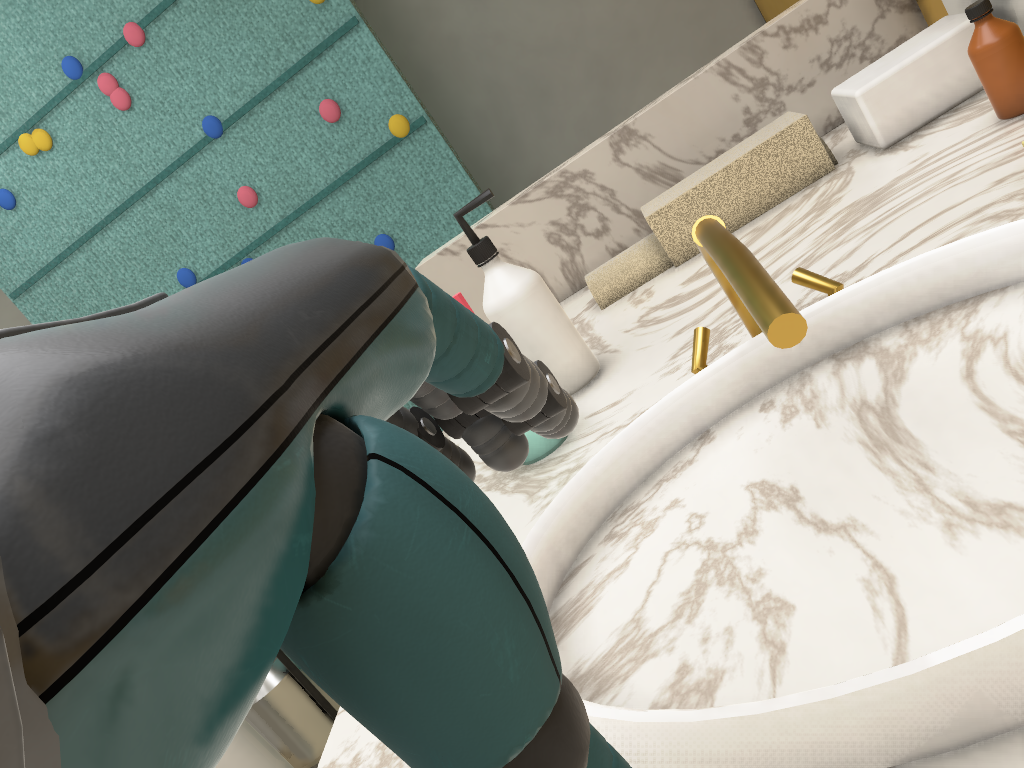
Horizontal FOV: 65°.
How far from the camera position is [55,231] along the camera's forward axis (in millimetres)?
2235

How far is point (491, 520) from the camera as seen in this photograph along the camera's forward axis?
3.88 inches

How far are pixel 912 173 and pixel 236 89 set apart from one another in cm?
169.4

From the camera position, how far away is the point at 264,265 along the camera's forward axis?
11.3cm

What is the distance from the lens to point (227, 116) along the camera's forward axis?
6.853 ft

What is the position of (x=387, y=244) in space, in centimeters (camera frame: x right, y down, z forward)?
(-33.3, -37.4, 216.7)

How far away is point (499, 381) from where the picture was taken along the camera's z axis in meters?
0.177

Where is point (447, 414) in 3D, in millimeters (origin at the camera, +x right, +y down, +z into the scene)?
(-17, 8, 210)

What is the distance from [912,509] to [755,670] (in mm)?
136

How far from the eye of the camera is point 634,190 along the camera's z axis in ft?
4.602

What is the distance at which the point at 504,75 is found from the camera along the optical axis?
2308 millimetres

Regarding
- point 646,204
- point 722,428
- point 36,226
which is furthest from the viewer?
point 36,226

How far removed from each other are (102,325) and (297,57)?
2.164m

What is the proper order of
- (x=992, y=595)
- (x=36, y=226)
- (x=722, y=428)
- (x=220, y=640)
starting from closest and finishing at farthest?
(x=220, y=640) → (x=992, y=595) → (x=722, y=428) → (x=36, y=226)

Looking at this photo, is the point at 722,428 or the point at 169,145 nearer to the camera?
the point at 722,428

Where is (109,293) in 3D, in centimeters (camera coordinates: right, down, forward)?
(-113.9, -25.6, 228.9)

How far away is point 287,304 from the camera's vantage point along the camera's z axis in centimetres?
9.9

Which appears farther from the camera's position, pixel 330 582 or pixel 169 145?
pixel 169 145

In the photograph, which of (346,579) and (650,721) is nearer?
(346,579)

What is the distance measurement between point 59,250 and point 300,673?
1.392 metres

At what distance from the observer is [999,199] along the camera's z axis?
0.754 metres

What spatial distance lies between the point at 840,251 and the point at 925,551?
1.683 ft

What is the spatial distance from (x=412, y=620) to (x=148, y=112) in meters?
2.334
